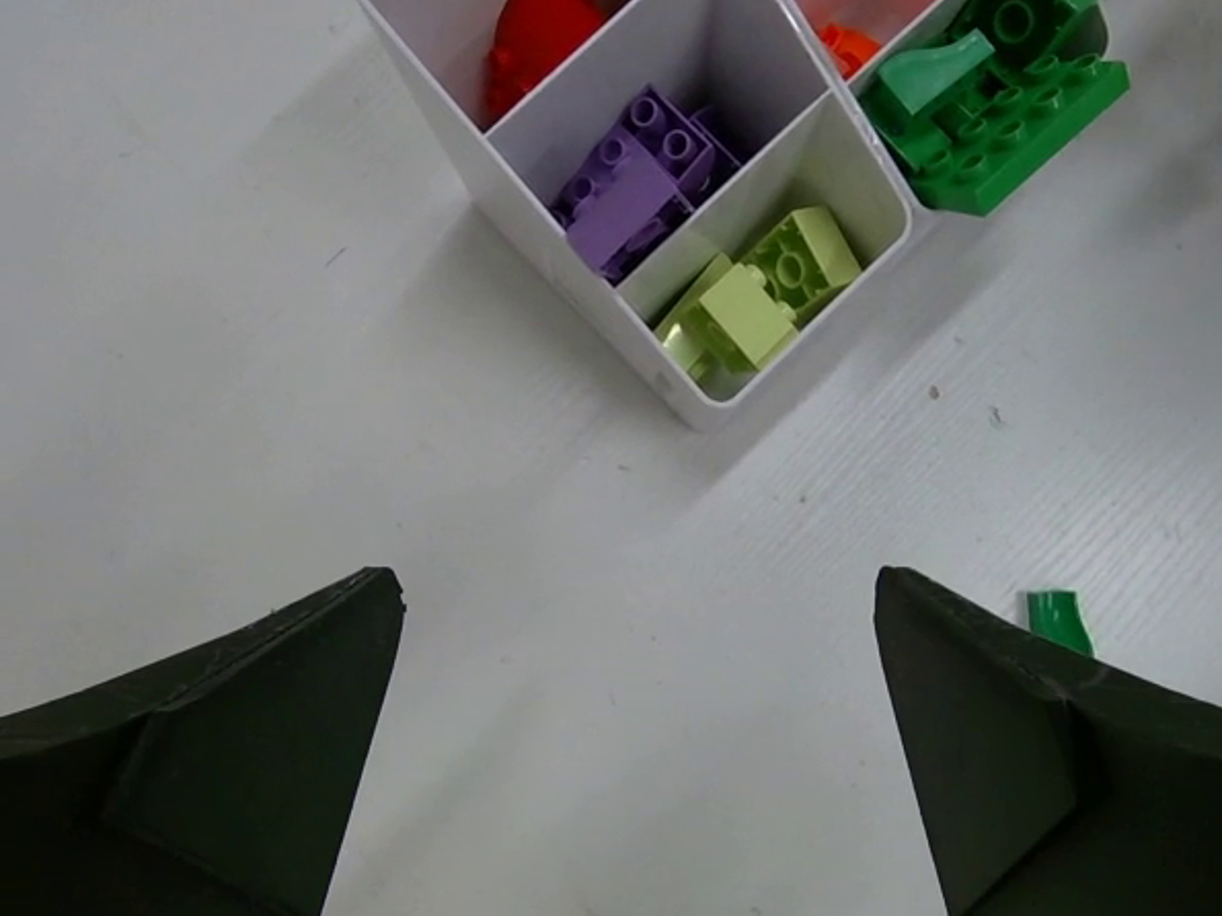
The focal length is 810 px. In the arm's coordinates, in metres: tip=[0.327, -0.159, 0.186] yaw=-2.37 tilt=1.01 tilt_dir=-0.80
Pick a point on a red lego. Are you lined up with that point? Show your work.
Red lego: at (526, 44)
Spot straight below the gripper: (648, 589)
Gap right in the image ≈ -0.036 m
Gap up in the image ≈ 0.172 m
Image right, in the arm's axes = (cos(yaw), sin(yaw)) = (cos(-2.37), sin(-2.37)) = (-0.717, -0.697)
Image up, in the arm's axes = (-sin(yaw), cos(yaw)) = (0.697, -0.717)
Move = gap right * image right + gap up * image up = -0.036 * (-0.717, -0.697) + 0.172 * (0.697, -0.717) = (0.146, -0.098) m
New position = tip + move = (0.327, -0.159) + (0.146, -0.098) = (0.473, -0.257) m
Length of the move = sqrt(0.146^2 + (-0.098)^2) = 0.176 m
Lined up (within 0.02 m)? 0.176 >= 0.02, so no
